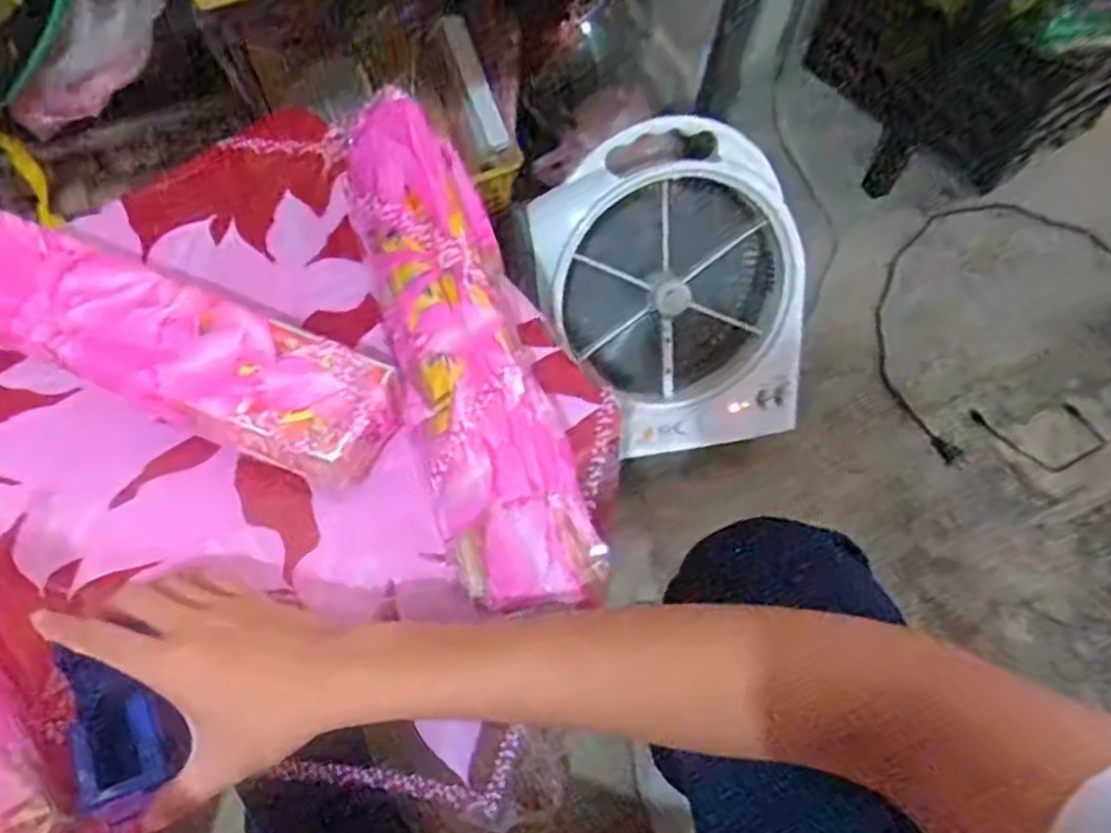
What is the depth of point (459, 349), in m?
0.473
